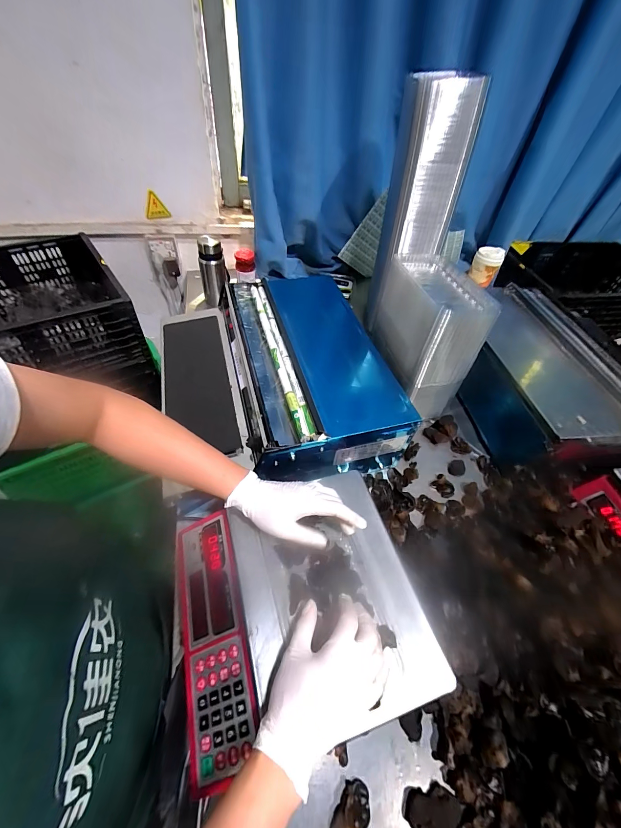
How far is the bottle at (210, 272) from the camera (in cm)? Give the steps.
Opposite edges: (206, 235), (218, 307)
Actual span ≈ 21.6 cm
Apparent span = √((218 − 206)² + (307 − 235)²) = 73 px
Focal length ≈ 320 px
Depth = focal length × actual span ÷ apparent span = 320 × 21.6 ÷ 73 = 94.7 cm
